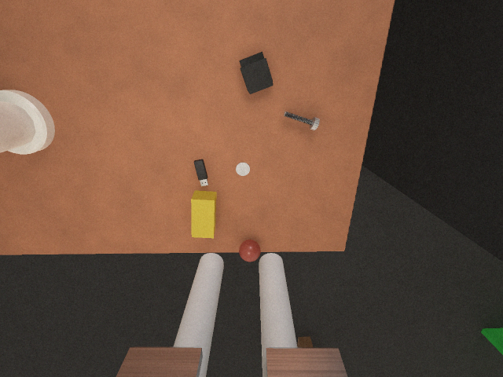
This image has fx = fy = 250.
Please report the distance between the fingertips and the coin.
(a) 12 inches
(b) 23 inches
(a)
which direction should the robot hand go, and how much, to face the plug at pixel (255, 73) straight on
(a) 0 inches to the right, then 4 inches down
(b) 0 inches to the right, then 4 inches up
(b)
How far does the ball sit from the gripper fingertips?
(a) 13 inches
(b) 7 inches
(a)
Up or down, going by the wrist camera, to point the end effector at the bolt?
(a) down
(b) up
(b)
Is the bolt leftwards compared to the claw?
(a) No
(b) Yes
(a)
